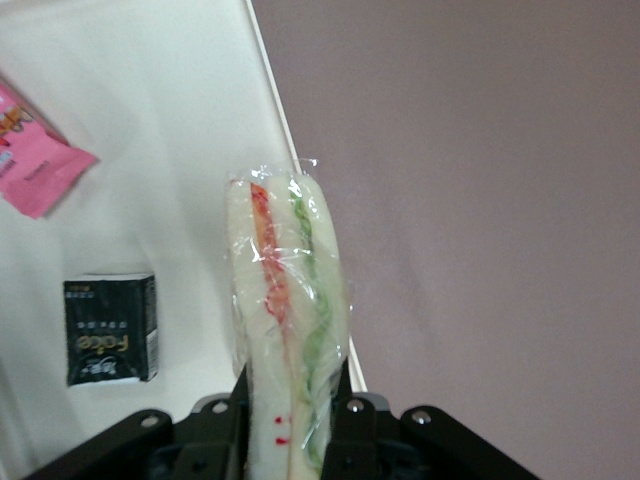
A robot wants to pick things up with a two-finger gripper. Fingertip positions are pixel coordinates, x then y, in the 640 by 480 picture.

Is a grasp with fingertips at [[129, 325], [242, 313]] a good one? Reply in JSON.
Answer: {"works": false, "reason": "finger_hits_object"}

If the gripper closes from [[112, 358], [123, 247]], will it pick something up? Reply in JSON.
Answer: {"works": false, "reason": "finger_hits_object"}

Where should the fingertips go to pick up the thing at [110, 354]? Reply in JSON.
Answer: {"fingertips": [[60, 297], [175, 314]]}

